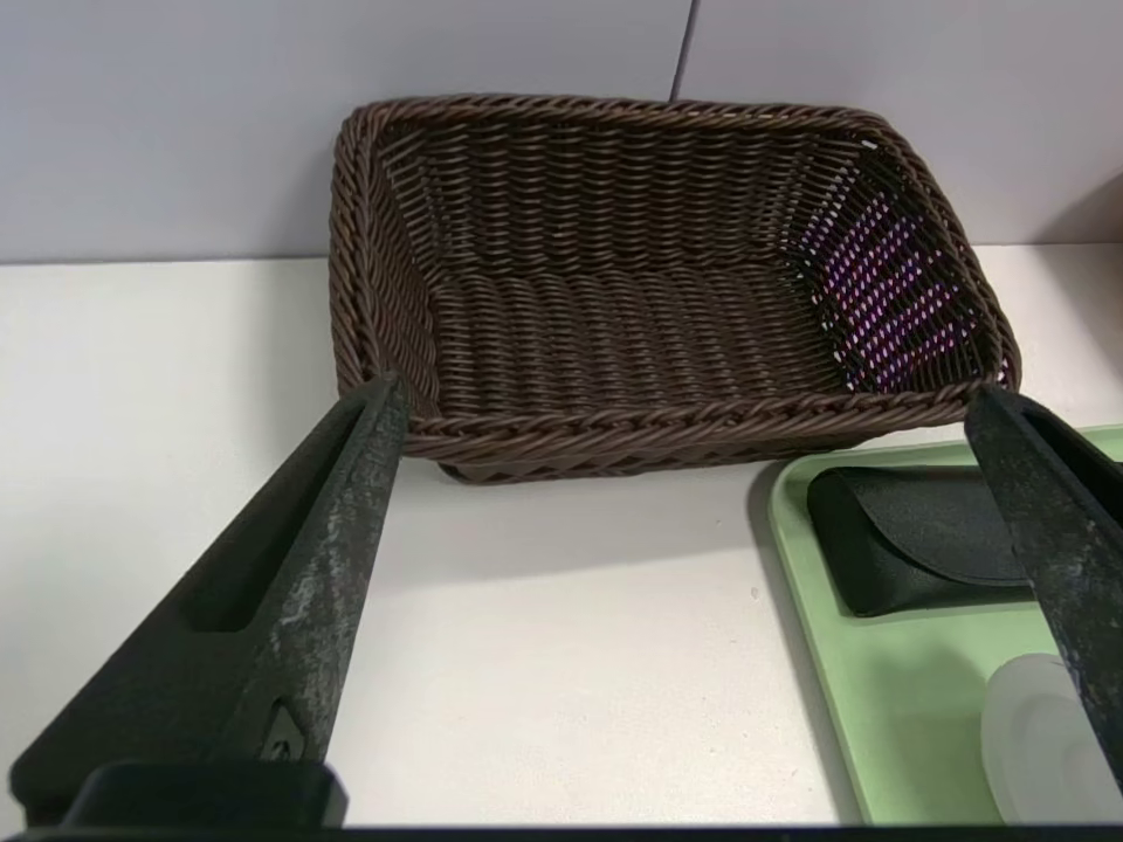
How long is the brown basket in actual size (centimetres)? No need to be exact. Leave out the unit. 30
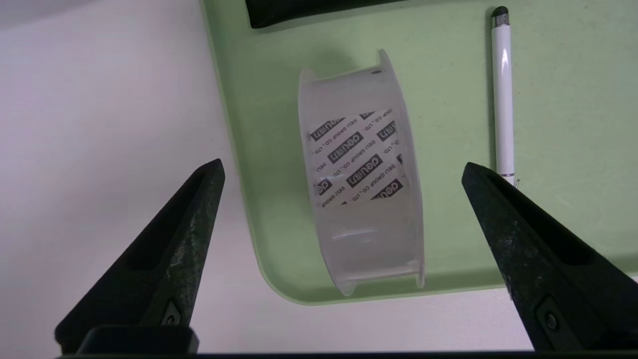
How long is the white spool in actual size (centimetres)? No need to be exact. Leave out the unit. 8
